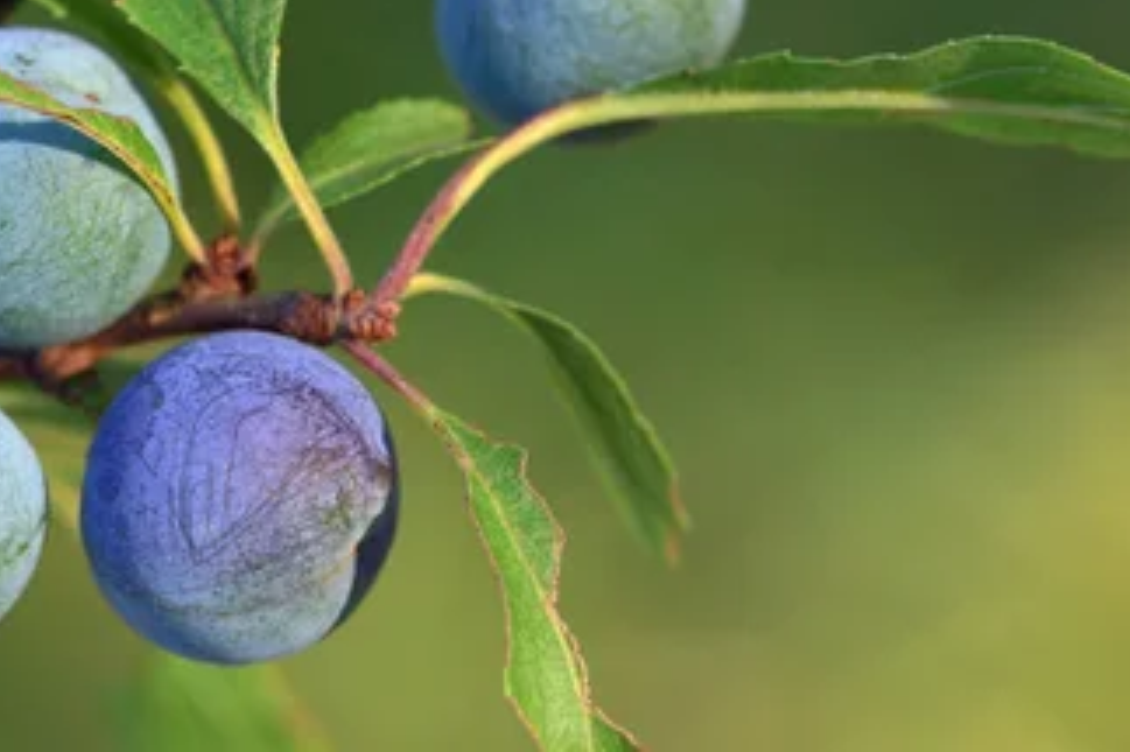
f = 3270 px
How far from the camera would you say the blue plum at x=239, y=498 is (millimeters)?
Answer:
138
Please work out how wide the blue plum at x=239, y=498 is. In millimeters, please.
Answer:
14
